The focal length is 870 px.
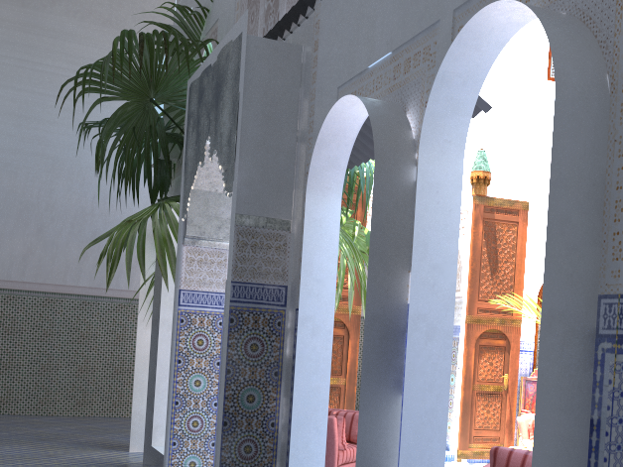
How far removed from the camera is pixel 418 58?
9.62ft

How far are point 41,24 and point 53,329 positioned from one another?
3235 millimetres

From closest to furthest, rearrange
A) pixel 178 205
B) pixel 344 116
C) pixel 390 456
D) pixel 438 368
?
pixel 438 368
pixel 390 456
pixel 344 116
pixel 178 205

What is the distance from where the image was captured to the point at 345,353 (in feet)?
24.8

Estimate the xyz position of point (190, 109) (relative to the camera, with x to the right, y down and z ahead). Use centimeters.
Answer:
(-65, -66, 489)

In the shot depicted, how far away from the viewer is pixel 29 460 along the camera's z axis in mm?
6166

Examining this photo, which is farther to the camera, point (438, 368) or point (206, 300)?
point (206, 300)

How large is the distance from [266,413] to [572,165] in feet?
7.68

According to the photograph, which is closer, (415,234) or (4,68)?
(415,234)

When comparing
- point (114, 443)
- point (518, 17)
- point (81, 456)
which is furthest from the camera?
point (114, 443)

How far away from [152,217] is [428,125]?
357 centimetres

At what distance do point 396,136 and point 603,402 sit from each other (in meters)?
1.29

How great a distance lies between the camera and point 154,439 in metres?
6.00

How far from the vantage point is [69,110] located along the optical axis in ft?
32.1

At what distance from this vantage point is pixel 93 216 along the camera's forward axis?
32.0 feet

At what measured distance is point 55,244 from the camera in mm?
9594

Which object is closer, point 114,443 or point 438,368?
point 438,368

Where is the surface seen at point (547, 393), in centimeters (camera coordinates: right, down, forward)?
(51, 34, 183)

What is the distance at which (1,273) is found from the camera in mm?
9386

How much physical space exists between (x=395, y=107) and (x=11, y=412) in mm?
7516

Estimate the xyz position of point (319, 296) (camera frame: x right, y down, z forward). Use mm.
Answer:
(33, 248, 3382)

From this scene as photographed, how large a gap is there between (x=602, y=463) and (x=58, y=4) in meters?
9.19

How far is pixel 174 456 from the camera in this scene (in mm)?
4791
